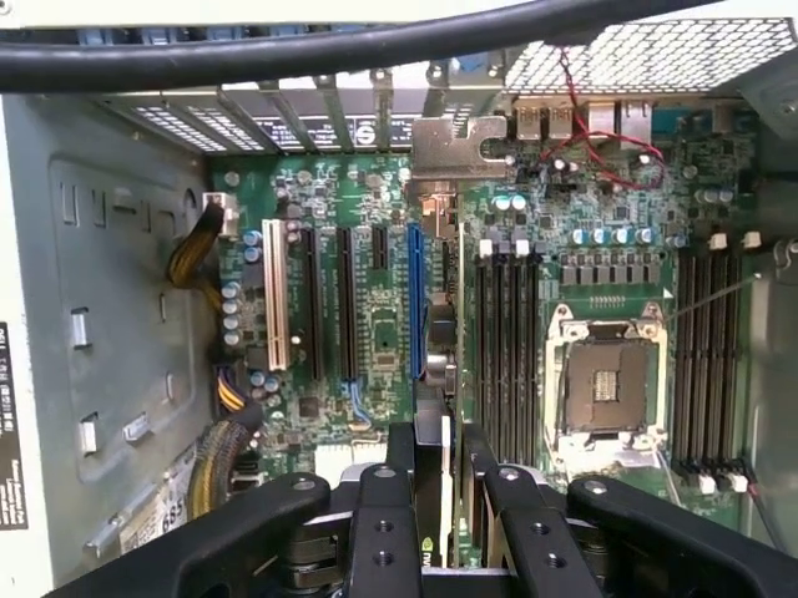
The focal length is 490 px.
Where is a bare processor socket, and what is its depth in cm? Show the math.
Position in the image: (605, 386)
Endpoints: (544, 379), (666, 379)
Apparent size = 666 - 544 = 122 px
Actual size: about 7.7 cm
Distance = focal length * actual size / apparent size = 490 * 7.7 / 122 = 30.9 cm
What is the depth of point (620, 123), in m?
0.257
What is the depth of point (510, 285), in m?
0.290
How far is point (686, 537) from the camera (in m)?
0.084
